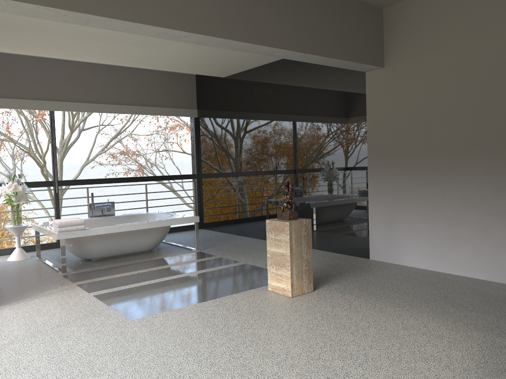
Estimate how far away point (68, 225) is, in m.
5.311
